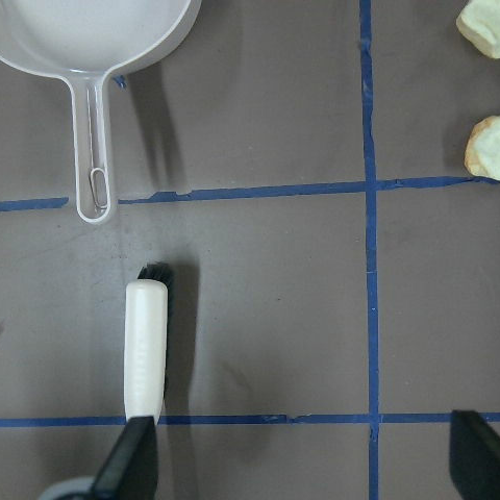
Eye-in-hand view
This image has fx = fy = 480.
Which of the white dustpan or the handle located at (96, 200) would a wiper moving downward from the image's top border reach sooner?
The white dustpan.
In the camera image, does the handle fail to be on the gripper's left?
No.
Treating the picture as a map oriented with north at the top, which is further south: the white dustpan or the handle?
The handle.
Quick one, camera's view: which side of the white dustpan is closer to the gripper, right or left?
Right.
